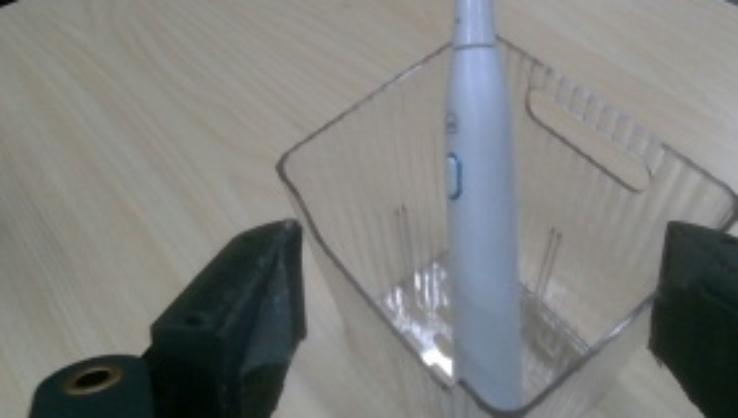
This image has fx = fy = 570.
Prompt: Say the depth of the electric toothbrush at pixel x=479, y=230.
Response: approximately 7.5 inches

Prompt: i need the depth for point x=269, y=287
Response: approximately 3.3 inches

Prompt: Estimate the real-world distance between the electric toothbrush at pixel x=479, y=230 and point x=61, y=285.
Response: approximately 8.6 inches

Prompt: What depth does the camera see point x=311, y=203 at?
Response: approximately 8.0 inches

